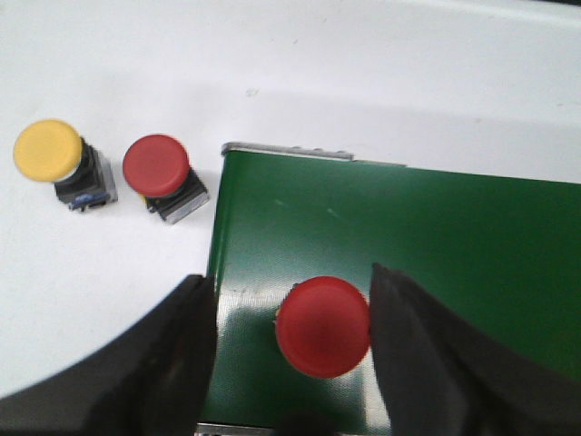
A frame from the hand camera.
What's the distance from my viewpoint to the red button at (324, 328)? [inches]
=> 5.5 in.
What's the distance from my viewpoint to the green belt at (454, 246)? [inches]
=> 10.2 in.
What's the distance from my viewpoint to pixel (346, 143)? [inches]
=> 13.7 in.
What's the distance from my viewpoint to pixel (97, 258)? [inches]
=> 12.6 in.
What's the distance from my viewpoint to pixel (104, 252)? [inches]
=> 12.7 in.
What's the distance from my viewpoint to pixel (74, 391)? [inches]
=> 2.4 in.
